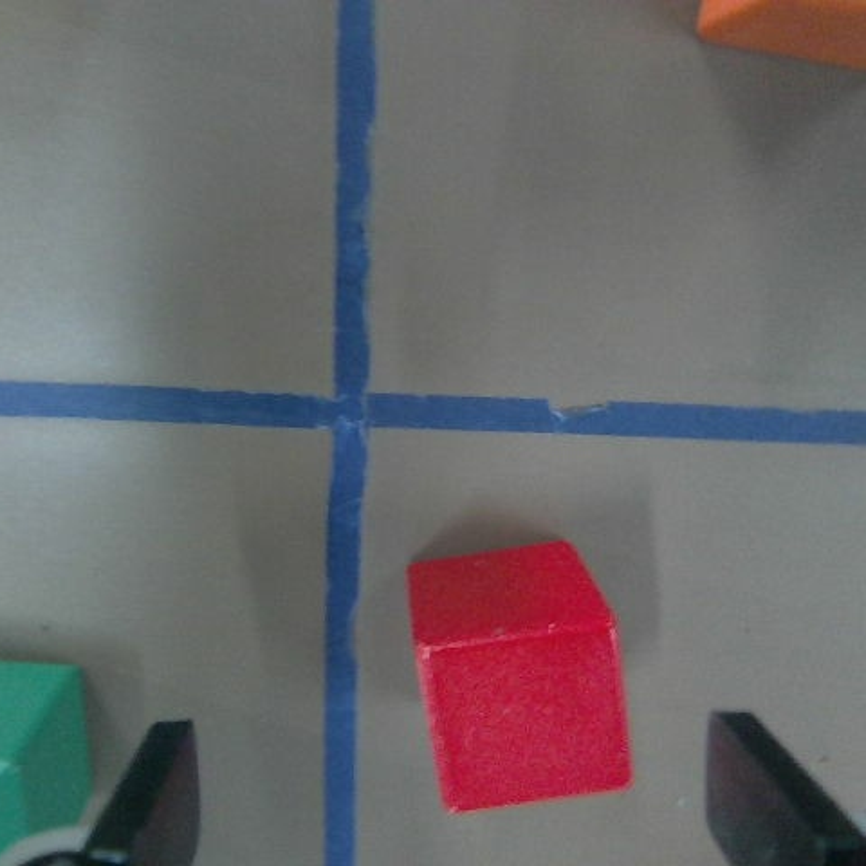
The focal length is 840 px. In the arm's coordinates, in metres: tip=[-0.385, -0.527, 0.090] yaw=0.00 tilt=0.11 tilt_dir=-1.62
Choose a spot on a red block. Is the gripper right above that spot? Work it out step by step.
Red block: pixel (513, 626)
Going straight down, the gripper lands at: (431, 614)
Error right in the picture ≈ 0.020 m
Error up in the picture ≈ -0.001 m
Picture right, in the arm's axes = (cos(yaw), sin(yaw)) = (cos(0.00), sin(0.00)) = (1.000, 0.000)
Picture up, in the arm's axes = (-sin(yaw), cos(yaw)) = (0.000, 1.000)
Move = error right * picture right + error up * picture up = 0.020 * (1.000, 0.000) + (-0.001) * (0.000, 1.000) = (0.020, -0.001) m
Target = tip + move = (-0.385, -0.527) + (0.020, -0.001) = (-0.365, -0.528) m
Length of the move = sqrt(0.020^2 + (-0.001)^2) = 0.02002 m
Lined up (within 0.02 m)? 0.02002 >= 0.02, so no
